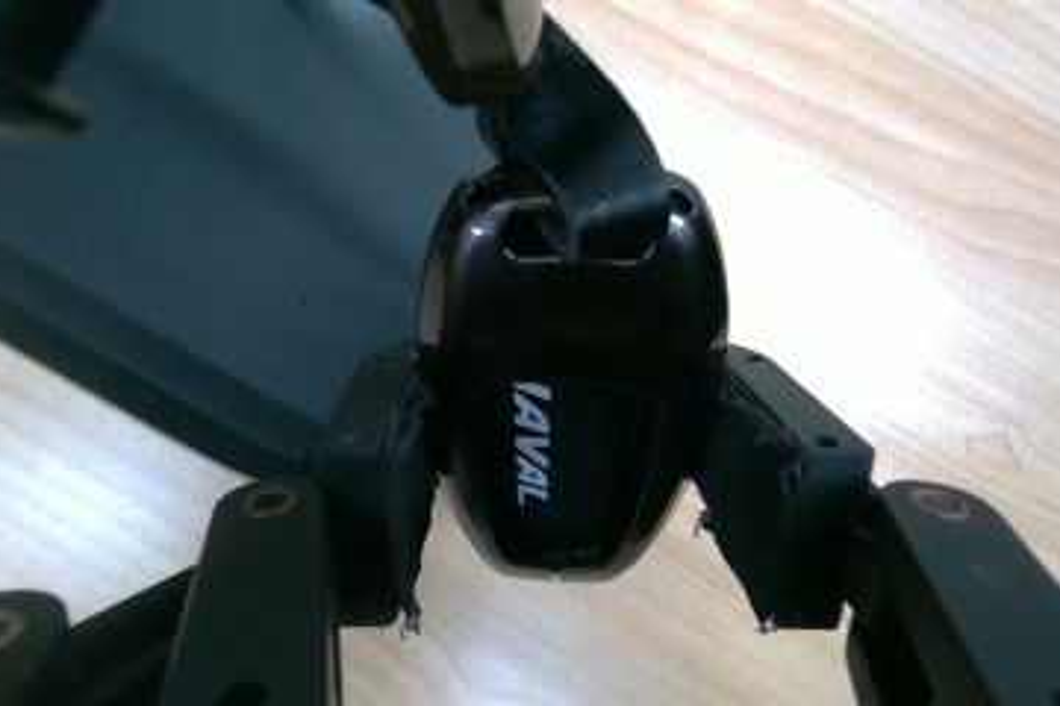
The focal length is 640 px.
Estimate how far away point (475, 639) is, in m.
0.222
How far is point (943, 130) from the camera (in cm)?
21.3
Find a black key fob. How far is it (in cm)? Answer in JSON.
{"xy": [569, 360], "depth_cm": 8.5}
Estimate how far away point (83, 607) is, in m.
0.221
